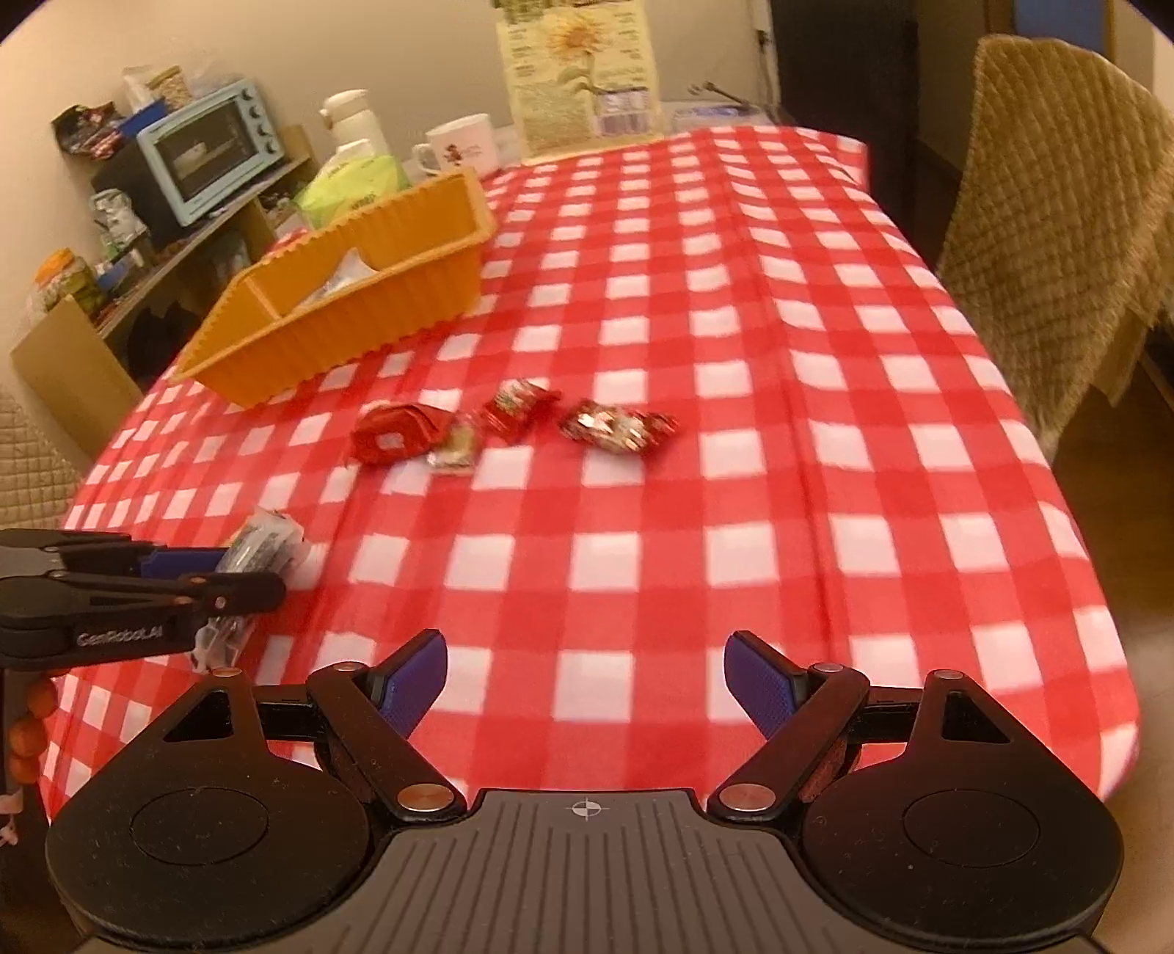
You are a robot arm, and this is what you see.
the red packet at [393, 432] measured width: 3 centimeters
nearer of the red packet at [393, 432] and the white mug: the red packet
